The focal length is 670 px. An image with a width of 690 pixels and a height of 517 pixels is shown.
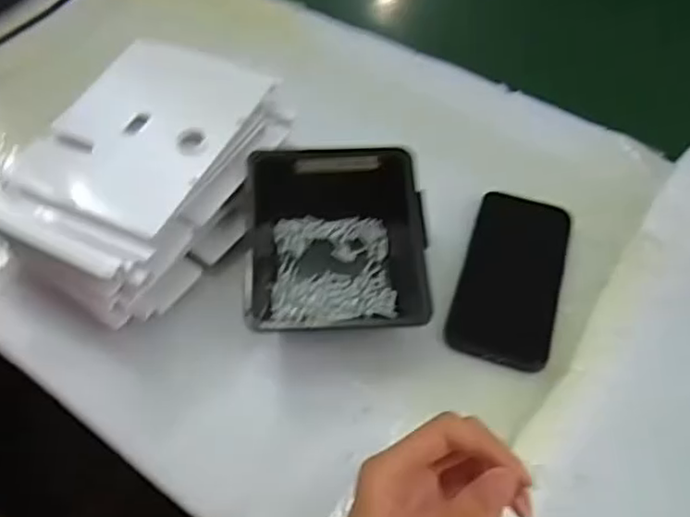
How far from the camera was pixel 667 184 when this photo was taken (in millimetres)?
546

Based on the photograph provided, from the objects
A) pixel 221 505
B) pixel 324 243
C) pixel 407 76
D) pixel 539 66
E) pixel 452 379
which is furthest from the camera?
pixel 539 66

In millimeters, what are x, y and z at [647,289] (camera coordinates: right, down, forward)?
(228, 24, 507)

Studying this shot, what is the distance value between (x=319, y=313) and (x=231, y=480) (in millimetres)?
124

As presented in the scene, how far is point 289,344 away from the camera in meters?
0.47

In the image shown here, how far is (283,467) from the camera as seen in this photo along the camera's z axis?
42.8 cm

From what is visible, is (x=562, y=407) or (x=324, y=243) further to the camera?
(x=324, y=243)

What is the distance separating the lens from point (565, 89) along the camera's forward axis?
1244 millimetres

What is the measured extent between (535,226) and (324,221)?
165 mm

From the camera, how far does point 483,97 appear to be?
61.6cm

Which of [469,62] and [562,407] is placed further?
[469,62]

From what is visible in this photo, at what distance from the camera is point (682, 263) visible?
1.706 feet

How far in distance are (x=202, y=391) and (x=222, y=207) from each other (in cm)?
13.0

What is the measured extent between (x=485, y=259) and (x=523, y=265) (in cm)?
2.9

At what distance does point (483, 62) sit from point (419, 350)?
97.6cm

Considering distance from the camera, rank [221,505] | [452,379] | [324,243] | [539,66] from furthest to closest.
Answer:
[539,66]
[324,243]
[452,379]
[221,505]

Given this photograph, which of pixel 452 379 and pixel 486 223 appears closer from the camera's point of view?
pixel 452 379

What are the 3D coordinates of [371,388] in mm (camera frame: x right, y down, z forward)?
(18, 88, 453)

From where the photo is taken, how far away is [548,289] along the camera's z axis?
0.49 metres

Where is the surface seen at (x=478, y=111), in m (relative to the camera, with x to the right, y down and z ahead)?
(0.121, -0.134, 0.605)

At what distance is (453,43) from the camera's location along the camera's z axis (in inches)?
51.45

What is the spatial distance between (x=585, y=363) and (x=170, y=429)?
0.28 m

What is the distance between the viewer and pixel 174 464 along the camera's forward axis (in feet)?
1.38
